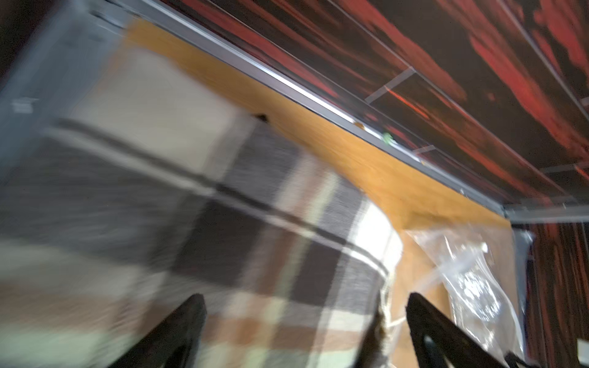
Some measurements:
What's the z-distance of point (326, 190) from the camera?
179 mm
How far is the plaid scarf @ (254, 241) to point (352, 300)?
123 mm
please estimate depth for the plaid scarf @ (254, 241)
152 mm
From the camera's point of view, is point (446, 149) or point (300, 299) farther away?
Point (446, 149)
